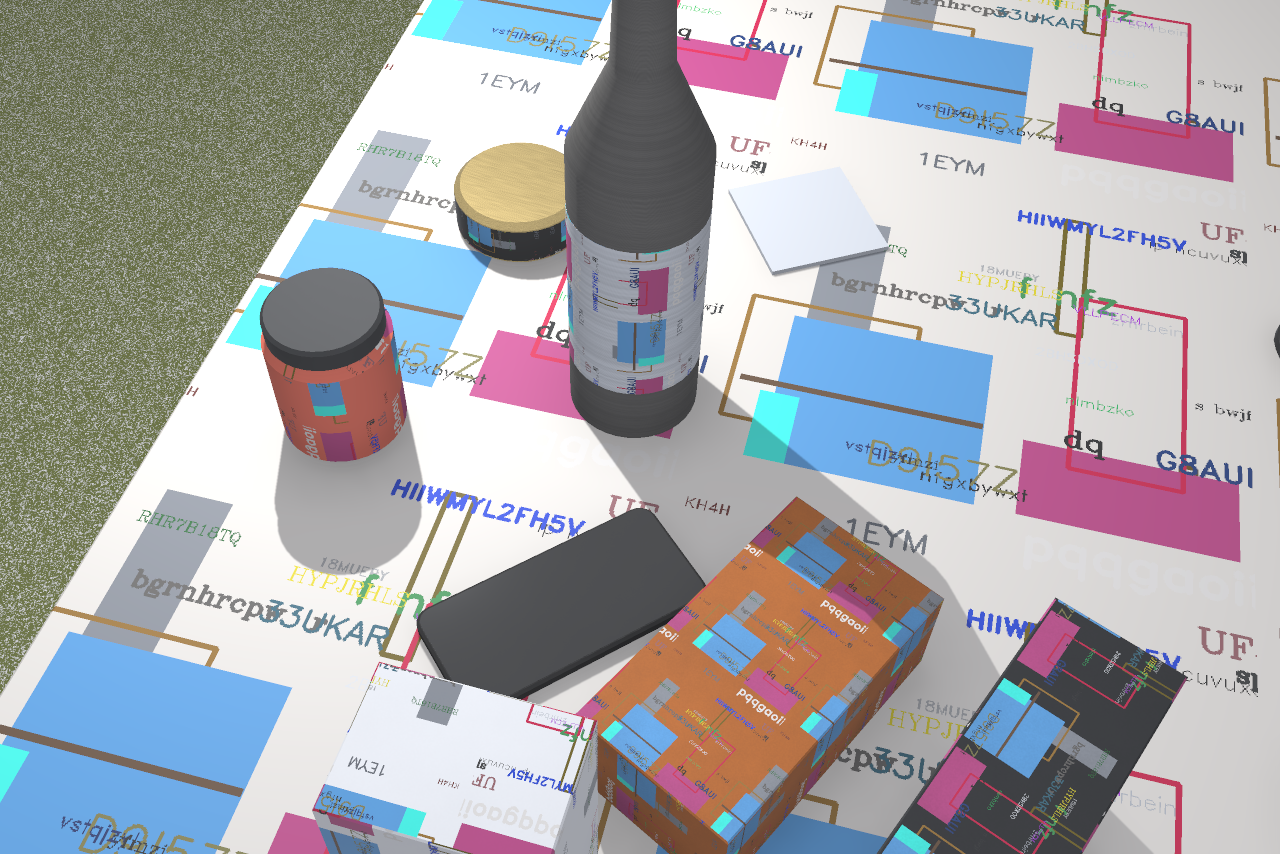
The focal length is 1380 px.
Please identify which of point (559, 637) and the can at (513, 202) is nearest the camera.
point (559, 637)

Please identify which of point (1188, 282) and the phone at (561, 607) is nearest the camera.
the phone at (561, 607)

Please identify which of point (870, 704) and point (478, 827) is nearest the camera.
point (478, 827)

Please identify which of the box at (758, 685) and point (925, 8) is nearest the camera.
the box at (758, 685)

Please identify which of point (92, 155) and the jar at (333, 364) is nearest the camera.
the jar at (333, 364)

